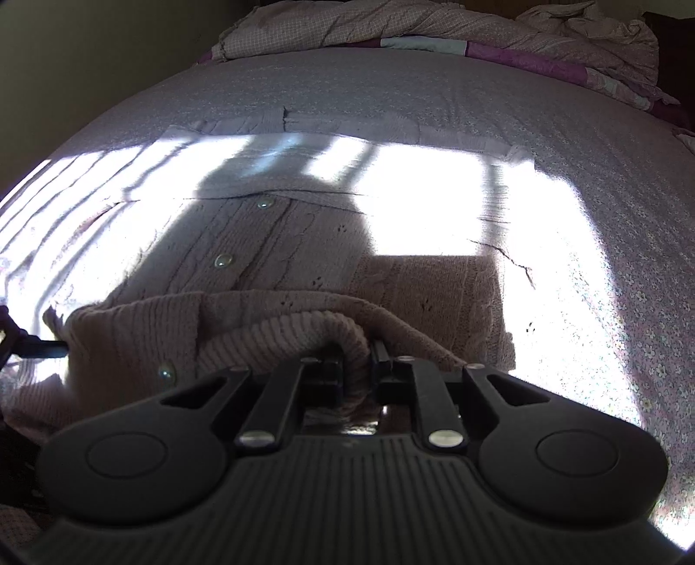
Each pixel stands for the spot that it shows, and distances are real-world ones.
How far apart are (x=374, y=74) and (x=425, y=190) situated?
0.454 m

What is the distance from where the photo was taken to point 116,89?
4.414ft

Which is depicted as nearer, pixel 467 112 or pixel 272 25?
pixel 467 112

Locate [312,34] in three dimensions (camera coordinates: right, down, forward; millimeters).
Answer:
(-128, -762, 835)

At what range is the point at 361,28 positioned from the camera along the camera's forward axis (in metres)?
0.841

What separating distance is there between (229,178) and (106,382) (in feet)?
0.743

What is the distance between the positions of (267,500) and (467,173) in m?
0.313

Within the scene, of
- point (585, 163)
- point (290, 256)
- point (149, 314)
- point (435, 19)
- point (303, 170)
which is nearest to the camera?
point (149, 314)

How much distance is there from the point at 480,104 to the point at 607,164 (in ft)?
0.751

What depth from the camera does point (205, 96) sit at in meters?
0.559

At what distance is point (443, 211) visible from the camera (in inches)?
10.13

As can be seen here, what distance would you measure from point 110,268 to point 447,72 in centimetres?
72.2

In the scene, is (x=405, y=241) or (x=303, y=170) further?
(x=303, y=170)

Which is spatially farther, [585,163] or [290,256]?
[585,163]

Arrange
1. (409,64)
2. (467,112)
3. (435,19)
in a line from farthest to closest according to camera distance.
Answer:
(435,19), (409,64), (467,112)

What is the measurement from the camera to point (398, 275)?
190 millimetres

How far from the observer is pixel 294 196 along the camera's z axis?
27.5cm

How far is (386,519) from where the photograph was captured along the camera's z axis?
0.122 ft

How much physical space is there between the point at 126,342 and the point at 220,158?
0.257 metres

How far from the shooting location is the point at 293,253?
0.233 metres

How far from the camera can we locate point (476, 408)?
7.1 cm

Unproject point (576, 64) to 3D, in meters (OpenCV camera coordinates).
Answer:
(0.761, -0.701, 0.731)

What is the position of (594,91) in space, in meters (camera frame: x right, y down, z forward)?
(0.782, -0.579, 0.703)
